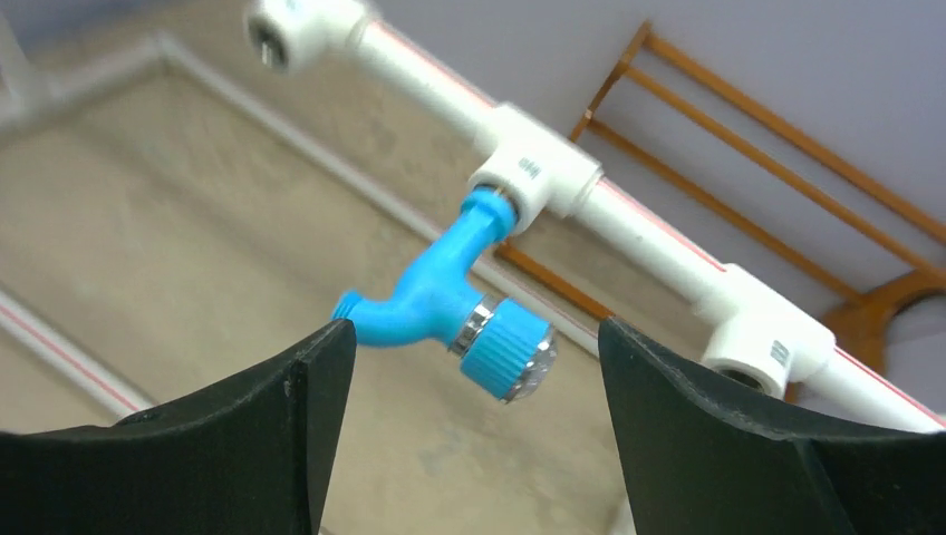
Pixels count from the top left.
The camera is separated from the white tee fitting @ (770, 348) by 0.224 m.
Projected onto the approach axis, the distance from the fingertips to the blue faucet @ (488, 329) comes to 0.026 m.
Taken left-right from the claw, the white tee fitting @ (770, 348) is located 0.136 m to the right.
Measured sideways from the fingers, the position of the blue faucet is 0.004 m to the right.
